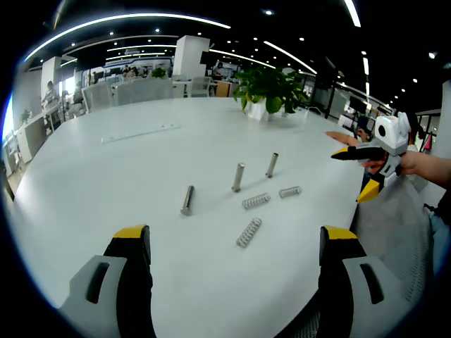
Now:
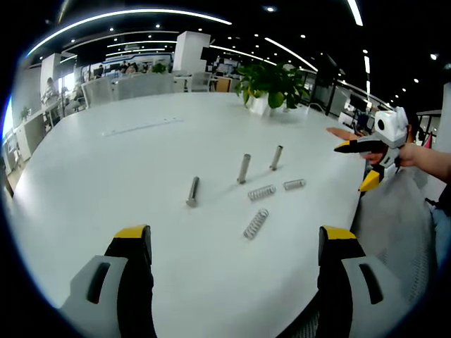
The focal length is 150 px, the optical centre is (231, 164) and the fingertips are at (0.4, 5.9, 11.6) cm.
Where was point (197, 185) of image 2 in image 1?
[192, 194]
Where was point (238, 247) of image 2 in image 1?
[231, 255]
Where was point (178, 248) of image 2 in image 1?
[174, 255]
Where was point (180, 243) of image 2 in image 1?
[175, 250]
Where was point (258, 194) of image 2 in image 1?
[253, 203]
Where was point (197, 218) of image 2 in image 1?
[192, 226]
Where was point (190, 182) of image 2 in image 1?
[185, 190]
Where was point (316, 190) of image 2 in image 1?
[312, 197]
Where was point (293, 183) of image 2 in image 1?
[289, 191]
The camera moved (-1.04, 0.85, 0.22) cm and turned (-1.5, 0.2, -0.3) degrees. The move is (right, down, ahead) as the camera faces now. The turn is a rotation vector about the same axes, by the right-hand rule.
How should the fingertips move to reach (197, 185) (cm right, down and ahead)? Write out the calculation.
In image 1: (192, 194)
Lens distortion: small
With the camera's turn undone = (192, 194) rotated by (1.5, -0.2, 0.3) degrees = (191, 190)
Shift in x = 191 − 197 = -6 px, too small to triangulate
Depth by eye ≈ 25.2 cm
Right of the camera = (x − centre x) × depth / focal length = (197 − 231) × 25.2 / 150 = -5.7 cm
Down from the camera = (y − centre y) × depth / focal length = (185 − 164) × 25.2 / 150 = 3.5 cm
Offset = (right, down, depth) − fingertips = (-5.7, 3.5, 25.2) − (0.4, 5.9, 11.6) = (-6.1, -2.4, 13.6) cm
Would closing now pinch that exact spot? no
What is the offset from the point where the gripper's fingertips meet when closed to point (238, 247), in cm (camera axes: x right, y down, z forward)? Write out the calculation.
In image 1: (231, 255)
Lens distortion: too large to triangulate
Depth by eye ≈ 17.2 cm
Right of the camera ≈ 1.0 cm
Down from the camera ≈ 10.7 cm
Offset = (right, down, depth) − fingertips = (1.0, 10.7, 17.2) − (0.4, 5.9, 11.6) = (0.6, 4.8, 5.6) cm
Would closing now pinch that exact spot? no
